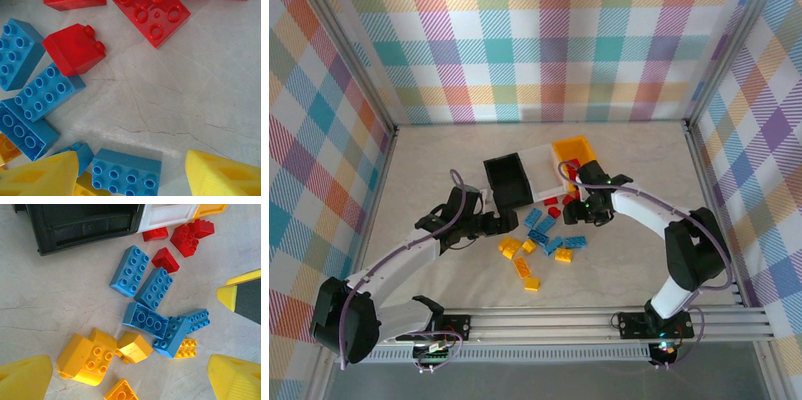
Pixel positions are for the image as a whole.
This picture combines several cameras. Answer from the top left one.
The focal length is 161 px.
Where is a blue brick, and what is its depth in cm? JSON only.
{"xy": [126, 170], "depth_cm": 14.1}
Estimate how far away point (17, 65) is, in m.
0.15
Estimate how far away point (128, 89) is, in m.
0.15
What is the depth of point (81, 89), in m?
0.16
